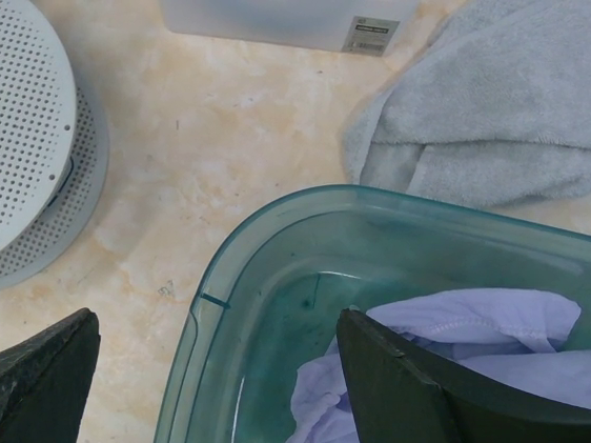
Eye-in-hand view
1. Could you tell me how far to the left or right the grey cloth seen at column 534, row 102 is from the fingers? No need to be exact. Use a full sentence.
The horizontal offset in the image from the tool tip to the grey cloth seen at column 534, row 102 is 19 centimetres right.
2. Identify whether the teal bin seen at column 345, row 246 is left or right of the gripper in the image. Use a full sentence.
For alignment with the teal bin, the direction of travel is right.
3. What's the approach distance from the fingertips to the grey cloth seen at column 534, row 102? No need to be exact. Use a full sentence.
Looking down the gripper's axis, the fingertips are behind the grey cloth seen at column 534, row 102 by 17 centimetres.
